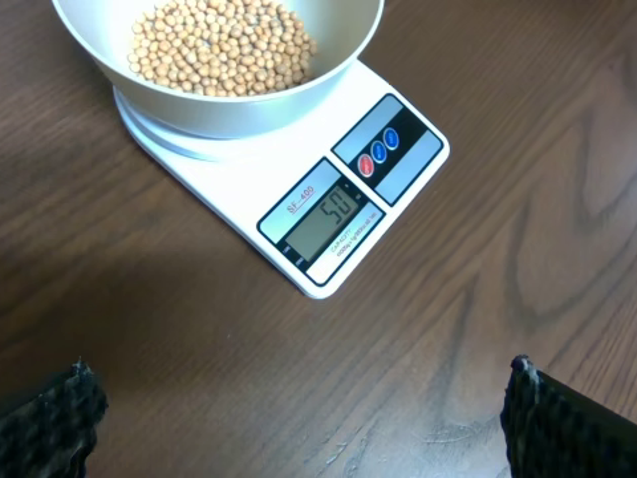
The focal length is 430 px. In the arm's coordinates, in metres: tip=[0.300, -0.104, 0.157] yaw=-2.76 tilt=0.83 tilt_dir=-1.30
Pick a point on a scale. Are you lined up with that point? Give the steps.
Scale: pixel (311, 185)
Where the gripper would land, going straight down: (271, 400)
Offset right in the image ≈ 0.020 m
Offset up in the image ≈ 0.128 m
Image right, in the arm's axes = (cos(yaw), sin(yaw)) = (cos(-2.76), sin(-2.76)) = (-0.928, -0.372)
Image up, in the arm's axes = (-sin(yaw), cos(yaw)) = (0.372, -0.928)
Move = offset right × image right + offset up × image up = 0.020 × (-0.928, -0.372) + 0.128 × (0.372, -0.928) = (0.029, -0.126) m
Goal = tip + move = (0.300, -0.104) + (0.029, -0.126) = (0.329, -0.230) m
Distance to move = √(0.029² + (-0.126)²) = 0.129 m
Lined up (within 0.02 m)? 0.129 ≥ 0.02, so no
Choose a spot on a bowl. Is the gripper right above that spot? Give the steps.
Bowl: pixel (340, 20)
Where the gripper would land, going straight down: (271, 400)
Offset right in the image ≈ 0.030 m
Offset up in the image ≈ 0.212 m
Image right, in the arm's axes = (cos(yaw), sin(yaw)) = (cos(-2.76), sin(-2.76)) = (-0.928, -0.372)
Image up, in the arm's axes = (-sin(yaw), cos(yaw)) = (0.372, -0.928)
Move = offset right × image right + offset up × image up = 0.030 × (-0.928, -0.372) + 0.212 × (0.372, -0.928) = (0.051, -0.208) m
Goal = tip + move = (0.300, -0.104) + (0.051, -0.208) = (0.351, -0.312) m
Distance to move = √(0.051² + (-0.208)²) = 0.214 m
Lined up (within 0.02 m)? 0.214 ≥ 0.02, so no
